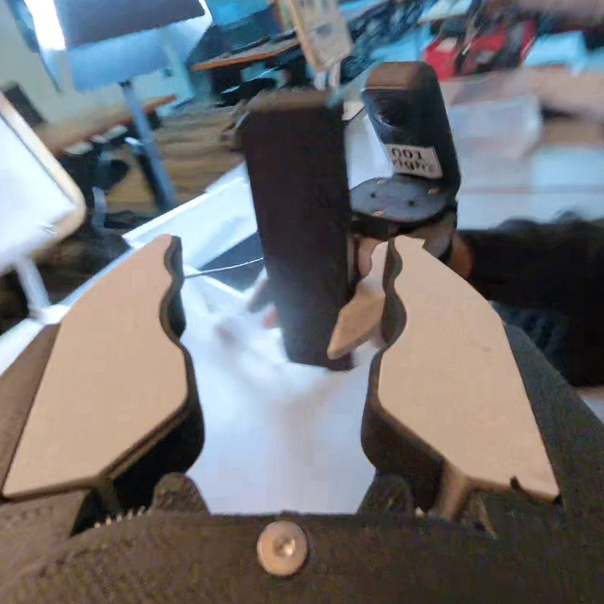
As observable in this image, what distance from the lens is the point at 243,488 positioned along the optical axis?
35.3cm

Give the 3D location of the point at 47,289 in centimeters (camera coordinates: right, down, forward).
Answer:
(-142.1, -8.6, 223.4)

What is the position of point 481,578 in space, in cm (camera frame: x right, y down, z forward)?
(2.0, 3.1, 5.1)

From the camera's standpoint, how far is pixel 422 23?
7.963ft

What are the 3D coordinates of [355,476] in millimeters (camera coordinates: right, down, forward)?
(41, 135, 343)

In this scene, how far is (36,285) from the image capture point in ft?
1.781

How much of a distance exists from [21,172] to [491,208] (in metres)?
0.642

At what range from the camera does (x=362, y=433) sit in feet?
0.269

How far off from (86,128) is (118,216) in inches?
32.36

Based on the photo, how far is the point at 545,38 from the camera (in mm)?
1127

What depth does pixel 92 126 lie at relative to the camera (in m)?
1.885

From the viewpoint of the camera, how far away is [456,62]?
971 mm

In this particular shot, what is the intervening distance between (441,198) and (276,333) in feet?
0.888

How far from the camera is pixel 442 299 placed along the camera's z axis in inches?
3.93

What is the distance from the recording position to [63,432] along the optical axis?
6.8 centimetres

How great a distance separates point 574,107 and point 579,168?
0.801 ft
